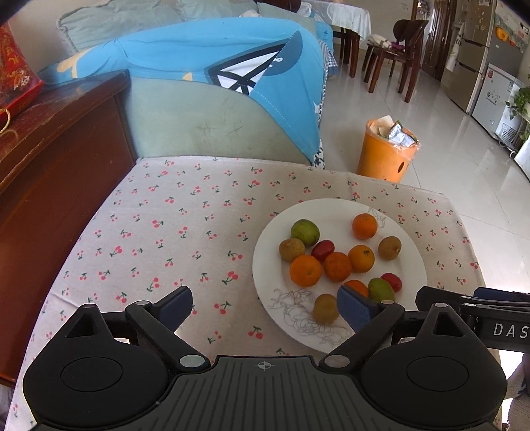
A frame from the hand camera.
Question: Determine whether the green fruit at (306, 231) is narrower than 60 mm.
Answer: Yes

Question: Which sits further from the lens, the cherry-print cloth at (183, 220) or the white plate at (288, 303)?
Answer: cherry-print cloth

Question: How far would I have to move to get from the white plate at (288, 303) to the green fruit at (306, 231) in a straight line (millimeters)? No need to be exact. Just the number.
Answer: 83

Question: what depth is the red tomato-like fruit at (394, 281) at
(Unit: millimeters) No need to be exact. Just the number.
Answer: 240

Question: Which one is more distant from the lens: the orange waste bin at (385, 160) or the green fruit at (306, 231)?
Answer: orange waste bin

